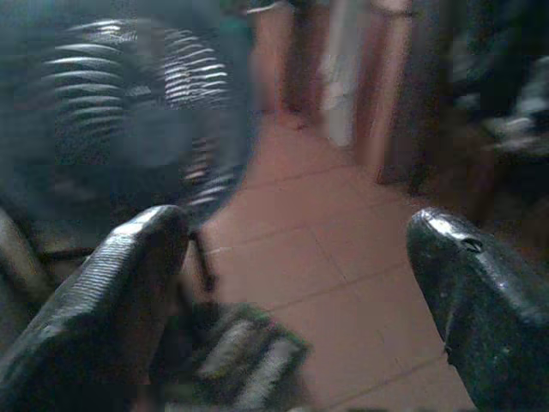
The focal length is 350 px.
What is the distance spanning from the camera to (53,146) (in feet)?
0.955

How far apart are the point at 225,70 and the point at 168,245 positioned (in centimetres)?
29.9

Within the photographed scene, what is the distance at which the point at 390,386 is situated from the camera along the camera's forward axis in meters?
0.786

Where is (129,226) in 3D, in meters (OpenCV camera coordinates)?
(-0.033, 0.005, 0.080)

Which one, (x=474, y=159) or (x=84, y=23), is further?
(x=474, y=159)

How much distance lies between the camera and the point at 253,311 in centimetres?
74.8

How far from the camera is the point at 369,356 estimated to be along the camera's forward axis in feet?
2.716

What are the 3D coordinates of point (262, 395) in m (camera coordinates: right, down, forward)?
(-0.026, 0.350, 0.642)

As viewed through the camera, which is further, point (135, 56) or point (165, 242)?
point (135, 56)

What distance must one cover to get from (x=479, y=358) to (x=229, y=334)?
2.286 ft

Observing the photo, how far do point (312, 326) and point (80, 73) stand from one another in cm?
75.7

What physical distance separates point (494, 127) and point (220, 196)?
2.533 ft

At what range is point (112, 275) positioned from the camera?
63 millimetres

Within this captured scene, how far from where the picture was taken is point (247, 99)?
37.0 cm

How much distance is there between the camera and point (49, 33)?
0.895 feet

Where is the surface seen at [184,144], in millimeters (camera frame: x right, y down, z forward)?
(-88, -58, 335)

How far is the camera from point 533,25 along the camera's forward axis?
33.28 inches

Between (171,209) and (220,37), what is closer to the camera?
(171,209)

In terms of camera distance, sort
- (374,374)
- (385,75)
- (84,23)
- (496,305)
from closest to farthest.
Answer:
1. (496,305)
2. (84,23)
3. (374,374)
4. (385,75)

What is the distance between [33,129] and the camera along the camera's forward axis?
28.0 cm

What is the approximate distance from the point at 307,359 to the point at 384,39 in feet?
3.130

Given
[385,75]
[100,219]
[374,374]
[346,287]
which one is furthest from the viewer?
[385,75]

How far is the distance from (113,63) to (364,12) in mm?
1059
